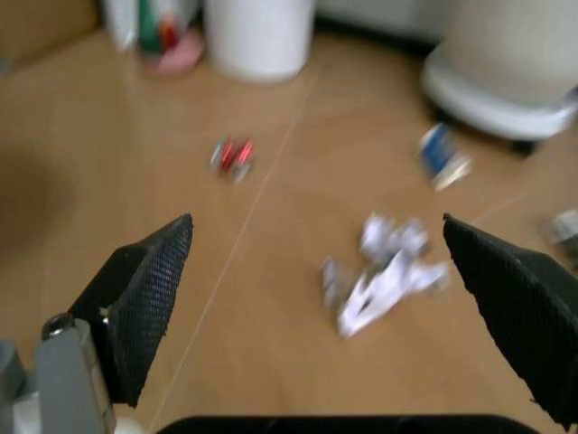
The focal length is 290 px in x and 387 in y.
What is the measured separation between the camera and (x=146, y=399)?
1.206ft

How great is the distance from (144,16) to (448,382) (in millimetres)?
1012

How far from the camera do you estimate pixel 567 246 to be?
59.8 centimetres

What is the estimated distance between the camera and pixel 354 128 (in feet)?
2.65

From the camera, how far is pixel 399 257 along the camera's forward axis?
0.48 metres

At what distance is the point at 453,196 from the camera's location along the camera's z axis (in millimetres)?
675

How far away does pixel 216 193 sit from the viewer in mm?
599

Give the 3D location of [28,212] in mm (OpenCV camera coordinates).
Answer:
(-470, -9, 523)

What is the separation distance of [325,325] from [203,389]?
189mm

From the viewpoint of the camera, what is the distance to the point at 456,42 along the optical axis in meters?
0.79

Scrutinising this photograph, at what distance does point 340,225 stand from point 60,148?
625 mm

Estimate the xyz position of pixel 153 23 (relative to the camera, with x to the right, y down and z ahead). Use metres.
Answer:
(-0.402, -0.443, 0.873)

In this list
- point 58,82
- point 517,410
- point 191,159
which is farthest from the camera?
point 58,82

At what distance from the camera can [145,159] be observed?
64.2 cm

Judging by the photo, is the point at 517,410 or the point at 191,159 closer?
the point at 517,410

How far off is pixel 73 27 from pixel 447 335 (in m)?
1.23

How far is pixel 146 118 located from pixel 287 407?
0.63 meters

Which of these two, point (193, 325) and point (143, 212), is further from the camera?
point (143, 212)

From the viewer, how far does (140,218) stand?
0.54 metres

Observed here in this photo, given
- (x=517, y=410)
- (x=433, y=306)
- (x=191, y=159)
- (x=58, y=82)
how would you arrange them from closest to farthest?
(x=517, y=410) → (x=433, y=306) → (x=191, y=159) → (x=58, y=82)

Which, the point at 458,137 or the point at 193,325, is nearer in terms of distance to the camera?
the point at 193,325

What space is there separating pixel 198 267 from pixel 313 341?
21.3 cm

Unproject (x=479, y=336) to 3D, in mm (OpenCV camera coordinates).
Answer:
(312, 143, 466)
